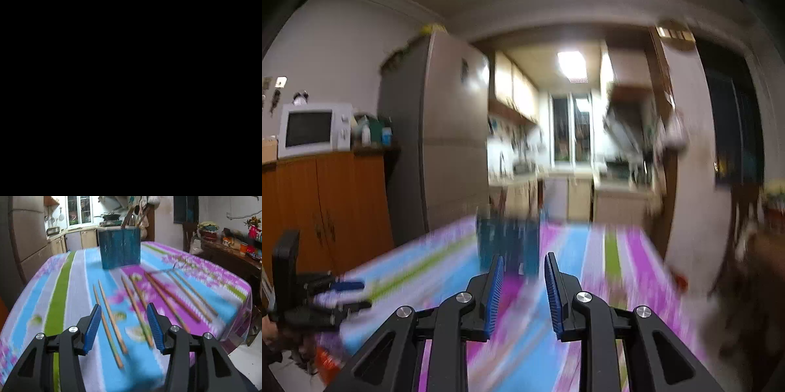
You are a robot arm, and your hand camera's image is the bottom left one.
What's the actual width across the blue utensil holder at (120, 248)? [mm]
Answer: About 140 mm
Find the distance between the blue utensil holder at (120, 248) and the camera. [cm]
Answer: About 37.2 cm
